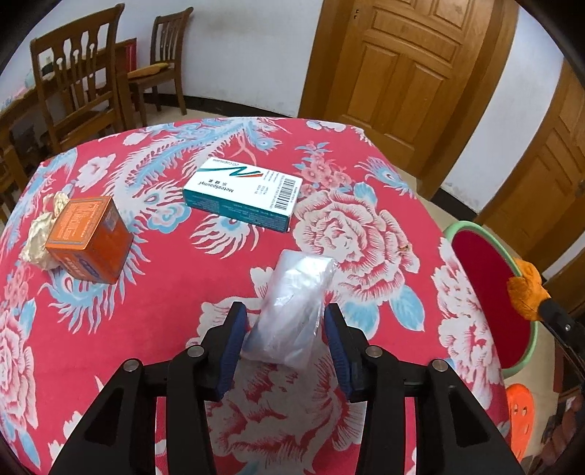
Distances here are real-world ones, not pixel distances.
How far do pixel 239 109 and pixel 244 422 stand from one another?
1.697m

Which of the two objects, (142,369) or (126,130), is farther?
(126,130)

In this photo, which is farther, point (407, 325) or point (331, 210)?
point (331, 210)

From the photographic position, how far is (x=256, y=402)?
0.104m

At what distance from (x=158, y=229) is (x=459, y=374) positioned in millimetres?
272

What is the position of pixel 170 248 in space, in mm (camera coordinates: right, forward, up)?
(-86, 150, 1)

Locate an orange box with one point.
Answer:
[90, 239]

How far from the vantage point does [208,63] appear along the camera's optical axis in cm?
111.2

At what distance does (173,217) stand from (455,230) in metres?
0.337

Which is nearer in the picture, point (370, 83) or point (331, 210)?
point (331, 210)

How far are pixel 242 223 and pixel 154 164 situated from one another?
0.443 ft

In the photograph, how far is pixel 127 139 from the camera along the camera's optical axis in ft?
0.752

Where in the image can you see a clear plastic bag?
[293, 307]

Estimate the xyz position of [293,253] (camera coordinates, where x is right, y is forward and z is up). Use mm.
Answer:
(4, 140, -2)

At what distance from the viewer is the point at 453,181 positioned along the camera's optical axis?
1.042m

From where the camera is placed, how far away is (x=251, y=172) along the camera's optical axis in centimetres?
18.1

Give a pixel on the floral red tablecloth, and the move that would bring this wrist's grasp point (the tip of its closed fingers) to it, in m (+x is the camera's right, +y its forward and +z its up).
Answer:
[176,300], offset (-0.071, 0.000, 0.003)

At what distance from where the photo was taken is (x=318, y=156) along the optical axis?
25.0 centimetres

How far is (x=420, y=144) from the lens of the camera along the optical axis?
1.167 meters

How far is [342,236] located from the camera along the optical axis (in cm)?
18.2
